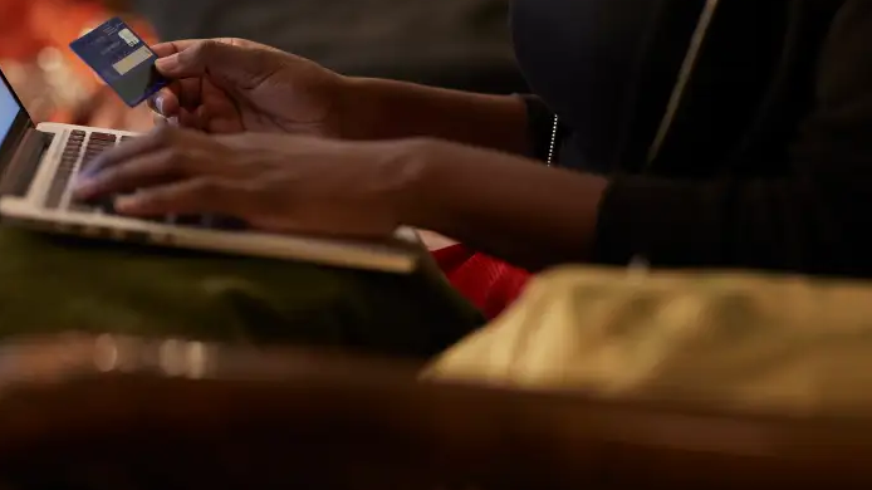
Of the surface at (581, 214) and the blue credit card located at (121, 60), the shallower in depth is the surface at (581, 214).
From the lens, the surface at (405, 298) is about 1059 mm away.
The vector from the surface at (202, 152) to the blue credit card located at (121, 60) has a length of 244 mm.
Measured point to point, the surface at (671, 223) and the surface at (581, 214) are 58 mm apart.
The distance from the camera to the surface at (202, 152) is 1049 mm.
The camera sees the surface at (671, 223) at a depth of 1000 mm.
